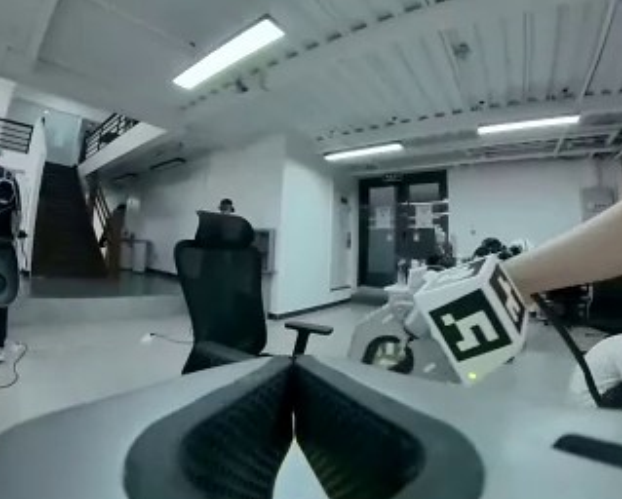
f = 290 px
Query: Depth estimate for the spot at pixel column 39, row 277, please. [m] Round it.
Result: 3.4
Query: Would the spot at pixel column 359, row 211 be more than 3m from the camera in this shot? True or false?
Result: true
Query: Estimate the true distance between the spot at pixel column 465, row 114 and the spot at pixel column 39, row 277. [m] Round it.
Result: 6.4
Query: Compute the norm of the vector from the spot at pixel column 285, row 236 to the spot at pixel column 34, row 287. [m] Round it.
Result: 3.4
